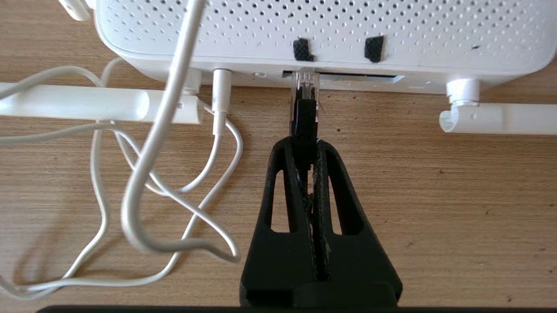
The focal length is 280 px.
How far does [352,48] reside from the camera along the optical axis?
12.8 centimetres

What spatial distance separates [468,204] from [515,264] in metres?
0.05

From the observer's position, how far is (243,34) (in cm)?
12.6

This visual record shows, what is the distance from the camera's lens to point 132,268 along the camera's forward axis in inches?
6.23

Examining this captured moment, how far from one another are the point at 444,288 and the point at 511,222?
0.06m

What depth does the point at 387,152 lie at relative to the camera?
0.552 ft

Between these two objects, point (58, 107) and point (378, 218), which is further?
point (378, 218)

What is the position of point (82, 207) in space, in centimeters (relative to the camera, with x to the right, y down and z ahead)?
(-11.3, 2.6, 15.9)

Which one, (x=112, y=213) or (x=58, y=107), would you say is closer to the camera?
(x=58, y=107)

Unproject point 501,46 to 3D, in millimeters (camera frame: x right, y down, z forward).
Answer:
(104, -54, 132)

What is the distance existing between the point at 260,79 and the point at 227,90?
0.02 metres

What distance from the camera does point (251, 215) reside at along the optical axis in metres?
0.16

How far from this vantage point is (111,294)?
0.16 metres

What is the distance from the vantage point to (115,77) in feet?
0.53

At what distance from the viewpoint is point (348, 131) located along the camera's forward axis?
6.60 inches

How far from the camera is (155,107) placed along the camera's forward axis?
13.4 cm

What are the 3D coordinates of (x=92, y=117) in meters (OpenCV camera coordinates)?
(-0.092, -0.021, 0.137)

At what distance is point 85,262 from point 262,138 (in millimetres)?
122

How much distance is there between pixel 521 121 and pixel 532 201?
0.06m

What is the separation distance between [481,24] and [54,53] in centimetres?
22.7
